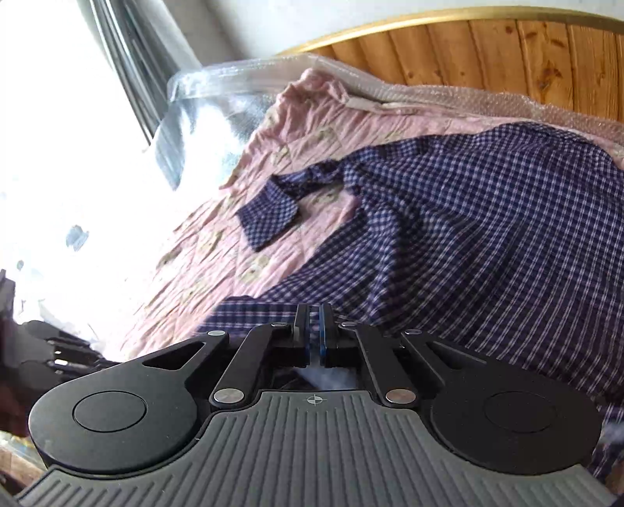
point (280, 114)-point (372, 49) closer to camera: point (372, 49)
point (348, 355) depth estimate (cm): 9.1
range to point (245, 385) (cm): 6.2
foreground pick, point (390, 346) vs point (319, 146): point (390, 346)
